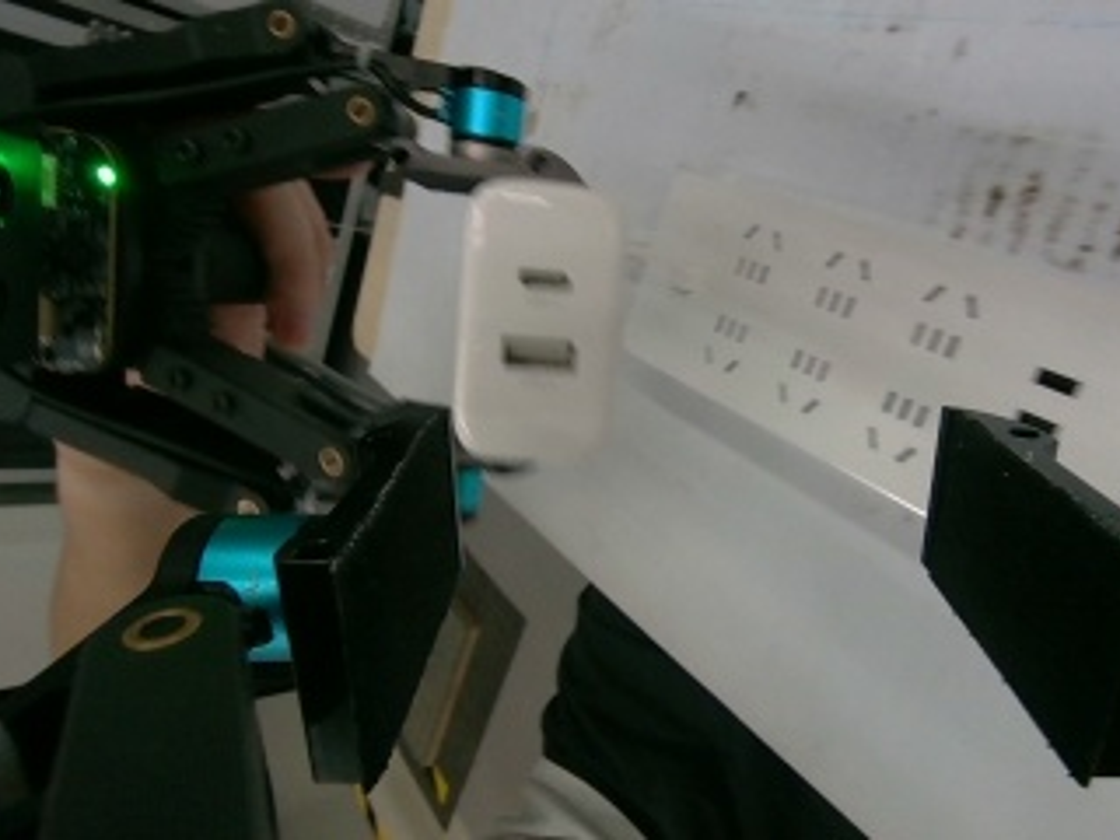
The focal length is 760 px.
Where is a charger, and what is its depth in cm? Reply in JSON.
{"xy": [533, 323], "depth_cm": 14.9}
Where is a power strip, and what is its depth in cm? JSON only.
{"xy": [904, 341], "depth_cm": 26.5}
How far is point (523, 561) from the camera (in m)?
1.419
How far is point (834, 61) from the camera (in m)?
0.320
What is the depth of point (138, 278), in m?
0.158
